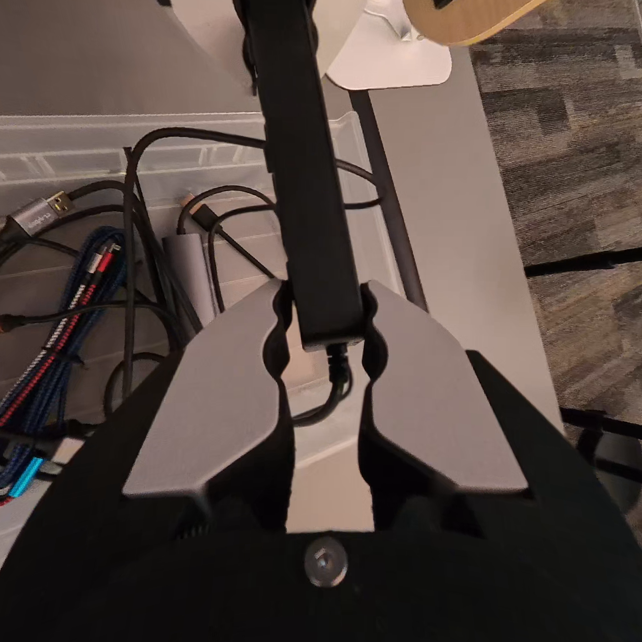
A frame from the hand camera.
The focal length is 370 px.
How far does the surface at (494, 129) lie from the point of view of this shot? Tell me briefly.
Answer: It's roughly 55.1 inches from the lens.
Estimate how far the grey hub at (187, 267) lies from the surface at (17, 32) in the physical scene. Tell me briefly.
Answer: Best guess: 7.8 inches.
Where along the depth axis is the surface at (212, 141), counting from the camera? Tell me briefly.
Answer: 8.8 inches.
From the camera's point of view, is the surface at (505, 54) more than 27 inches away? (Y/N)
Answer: Y
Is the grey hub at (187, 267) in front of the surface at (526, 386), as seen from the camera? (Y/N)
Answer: Y
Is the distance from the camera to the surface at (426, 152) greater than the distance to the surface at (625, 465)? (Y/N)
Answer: N
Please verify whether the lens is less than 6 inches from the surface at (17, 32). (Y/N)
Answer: N
